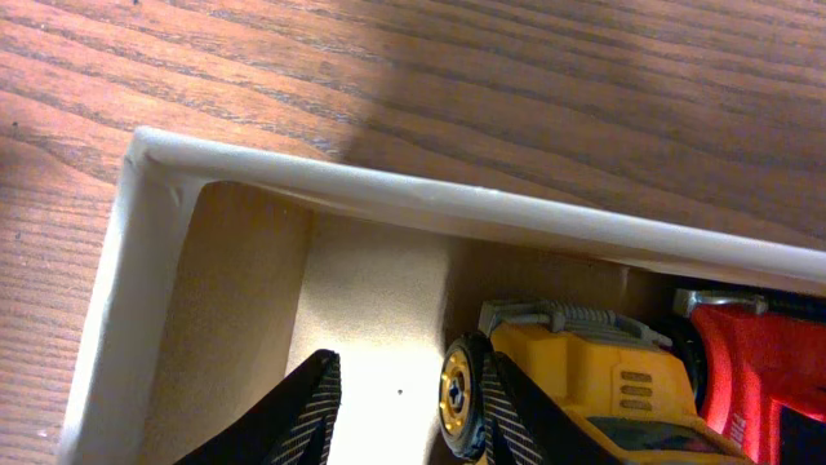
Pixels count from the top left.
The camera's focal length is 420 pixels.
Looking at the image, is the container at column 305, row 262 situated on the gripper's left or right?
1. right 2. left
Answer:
2. left
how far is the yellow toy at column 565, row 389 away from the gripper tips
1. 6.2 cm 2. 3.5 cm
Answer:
2. 3.5 cm
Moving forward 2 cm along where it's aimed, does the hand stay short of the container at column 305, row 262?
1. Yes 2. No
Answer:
1. Yes
